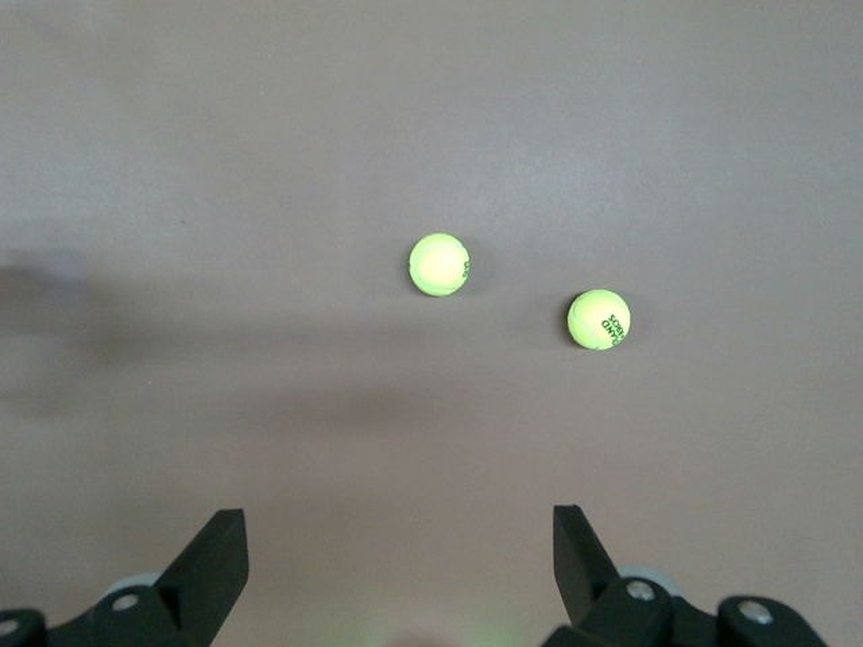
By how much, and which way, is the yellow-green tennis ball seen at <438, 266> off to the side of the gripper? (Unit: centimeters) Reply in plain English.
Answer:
To be in line with the yellow-green tennis ball seen at <438, 266>, the fingertips should slide 1.9cm right.
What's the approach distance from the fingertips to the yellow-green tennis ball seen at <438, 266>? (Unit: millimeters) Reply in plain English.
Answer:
Ignoring sideways offset, the yellow-green tennis ball seen at <438, 266> is ahead of the fingertips along the tool axis by 410mm.
